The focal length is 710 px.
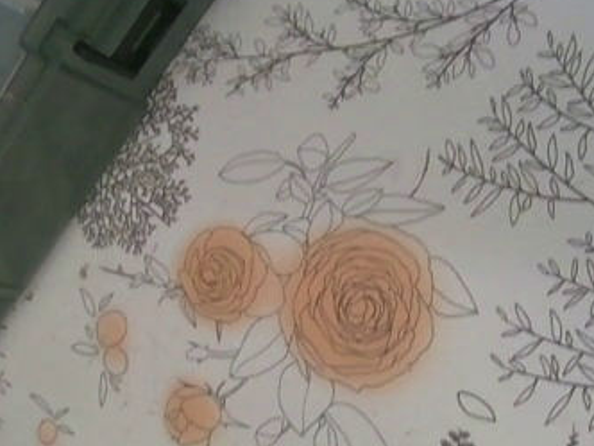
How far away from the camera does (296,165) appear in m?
0.19

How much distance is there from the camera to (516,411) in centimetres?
15.3

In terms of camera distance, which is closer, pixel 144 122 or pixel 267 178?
pixel 267 178

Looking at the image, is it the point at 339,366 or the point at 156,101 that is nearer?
the point at 339,366

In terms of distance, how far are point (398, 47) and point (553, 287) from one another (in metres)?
0.07

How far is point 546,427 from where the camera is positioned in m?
0.15

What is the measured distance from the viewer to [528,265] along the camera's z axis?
157 mm

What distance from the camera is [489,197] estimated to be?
0.535 feet

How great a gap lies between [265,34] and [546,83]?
77mm

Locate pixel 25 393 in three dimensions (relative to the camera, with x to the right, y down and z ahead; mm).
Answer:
(-90, 56, 224)

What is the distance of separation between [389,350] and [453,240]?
0.03m

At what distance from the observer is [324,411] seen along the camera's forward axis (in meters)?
0.17

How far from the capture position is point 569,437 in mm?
148

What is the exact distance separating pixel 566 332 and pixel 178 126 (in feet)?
0.39

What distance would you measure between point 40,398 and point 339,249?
0.376ft

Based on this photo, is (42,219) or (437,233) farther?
(42,219)

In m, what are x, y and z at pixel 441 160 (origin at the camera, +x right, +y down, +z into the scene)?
(0.033, -0.014, 0.170)

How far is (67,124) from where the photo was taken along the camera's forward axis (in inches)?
7.52

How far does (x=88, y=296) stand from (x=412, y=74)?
0.12 meters

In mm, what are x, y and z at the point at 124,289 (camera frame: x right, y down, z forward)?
(-53, 20, 210)

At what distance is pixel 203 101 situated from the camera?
0.21 meters

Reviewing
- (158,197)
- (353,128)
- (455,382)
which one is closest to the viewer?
(455,382)

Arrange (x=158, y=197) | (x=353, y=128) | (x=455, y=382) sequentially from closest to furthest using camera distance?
(x=455, y=382), (x=353, y=128), (x=158, y=197)
